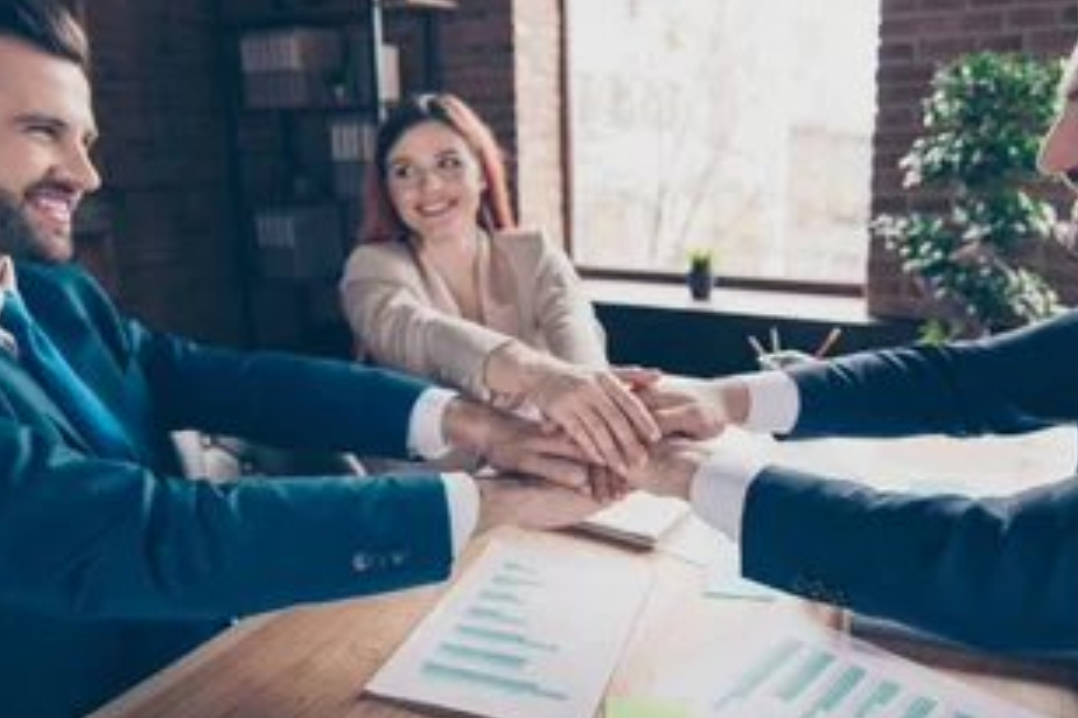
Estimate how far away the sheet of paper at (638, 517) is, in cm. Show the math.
Endpoints: (575, 526), (688, 509)
True size ≈ 18.0 cm
Size in pixels = √((688 - 575)² + (526 - 509)²) = 114 px
Focal length ≈ 940 px
Depth = focal length × true size / size in pixels = 940 × 18.0 / 114 = 148.4 cm
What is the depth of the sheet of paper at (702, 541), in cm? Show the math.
Endpoints: (682, 521), (736, 557)
True size ≈ 9.7 cm
Size in pixels = √((736 - 682)² + (557 - 521)²) = 65 px
Depth = focal length × true size / size in pixels = 940 × 9.7 / 65 = 140.3 cm
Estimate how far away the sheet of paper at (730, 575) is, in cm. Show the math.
Endpoints: (702, 591), (777, 591)
True size ≈ 10.2 cm
Size in pixels = 777 - 702 = 75 px
Depth = focal length × true size / size in pixels = 940 × 10.2 / 75 = 127.8 cm
